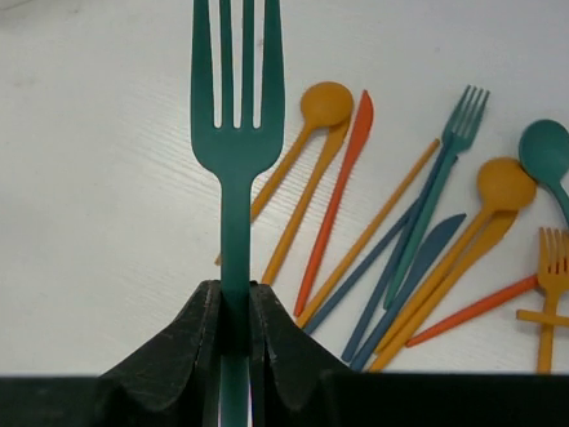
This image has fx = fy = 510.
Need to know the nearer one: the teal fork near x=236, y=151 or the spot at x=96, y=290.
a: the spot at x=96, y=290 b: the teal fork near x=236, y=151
b
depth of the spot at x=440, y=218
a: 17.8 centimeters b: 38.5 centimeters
b
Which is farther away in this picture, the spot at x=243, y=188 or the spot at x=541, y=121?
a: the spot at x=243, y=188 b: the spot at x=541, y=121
b
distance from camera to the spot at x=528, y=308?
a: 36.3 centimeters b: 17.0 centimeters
a
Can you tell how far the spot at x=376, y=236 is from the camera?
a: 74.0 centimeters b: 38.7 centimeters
b
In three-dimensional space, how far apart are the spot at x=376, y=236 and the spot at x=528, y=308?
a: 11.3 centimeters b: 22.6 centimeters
a
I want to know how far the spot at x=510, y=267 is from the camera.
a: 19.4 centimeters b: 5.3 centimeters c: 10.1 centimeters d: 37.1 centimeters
d
